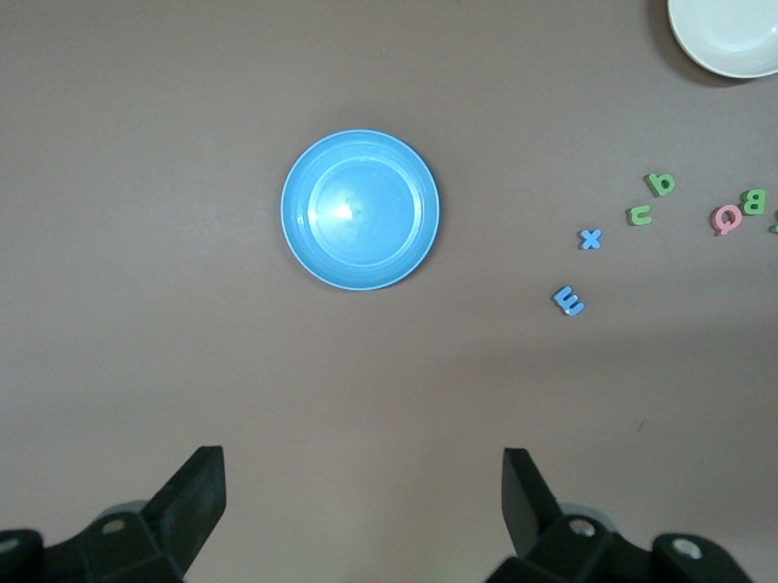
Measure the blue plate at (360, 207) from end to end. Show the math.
Real span ≈ 19.8 cm
Endpoints: (359, 130), (359, 289)
Apparent span = 289 - 130 = 159 px
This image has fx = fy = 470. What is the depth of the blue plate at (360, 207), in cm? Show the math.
Distance from the camera = focal length · real span / apparent span = 470 · 19.8 / 159 = 58.5 cm
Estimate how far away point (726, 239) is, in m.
0.605
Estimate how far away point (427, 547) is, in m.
0.661
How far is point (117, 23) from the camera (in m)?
0.595
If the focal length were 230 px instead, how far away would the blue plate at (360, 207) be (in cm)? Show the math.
Distance from the camera = focal length · real span / apparent span = 230 · 19.8 / 159 = 28.6 cm
